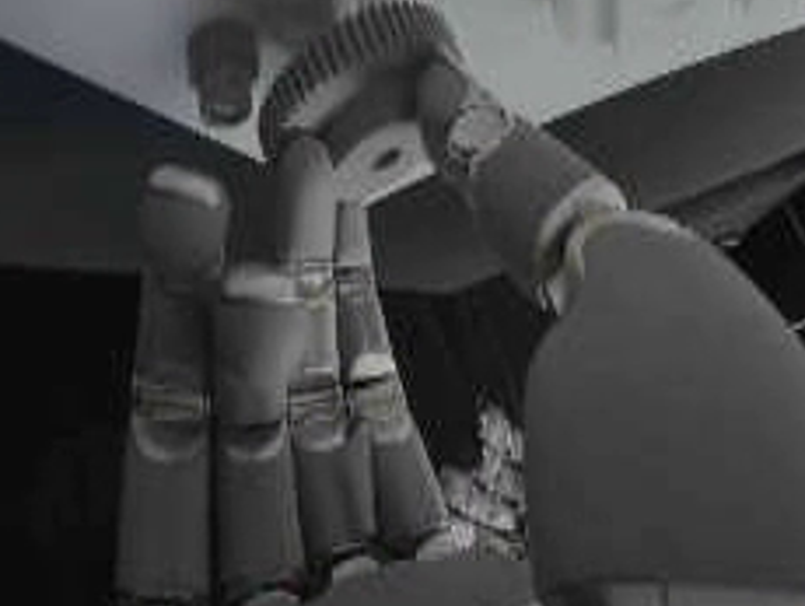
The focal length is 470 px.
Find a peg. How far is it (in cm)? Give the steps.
Pixel: (222, 71)
Edges: (224, 19), (224, 124)
Span in the image = 124 − 19 = 105 px
True span ≈ 2.7 cm
Distance from the camera = focal length × true span / span in the image = 470 × 2.7 / 105 = 12.1 cm
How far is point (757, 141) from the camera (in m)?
0.442
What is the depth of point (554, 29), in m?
0.183
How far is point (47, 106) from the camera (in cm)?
12.3
